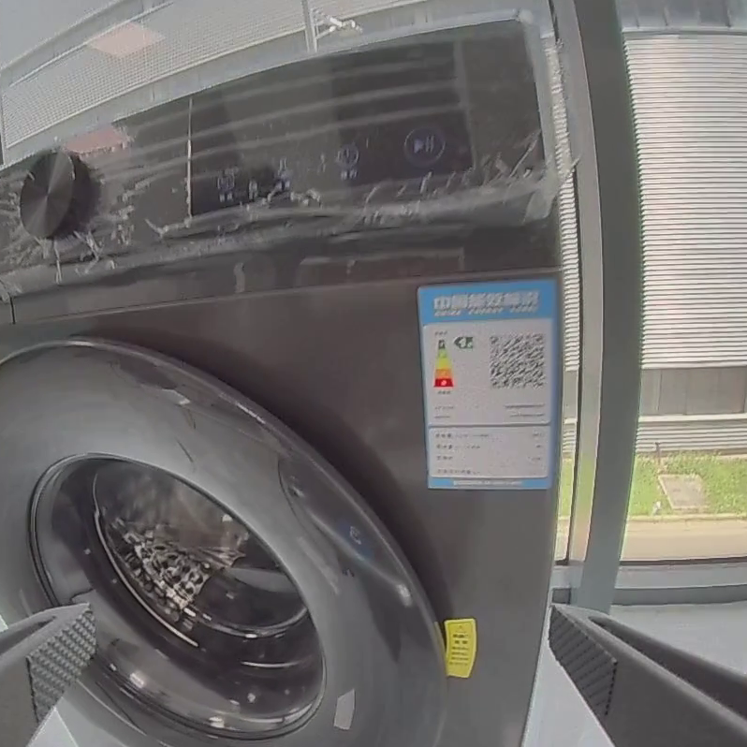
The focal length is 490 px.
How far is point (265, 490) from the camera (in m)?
0.302
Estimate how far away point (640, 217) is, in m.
0.601
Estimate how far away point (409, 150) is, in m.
0.212
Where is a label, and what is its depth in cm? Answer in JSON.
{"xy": [490, 384], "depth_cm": 23.4}
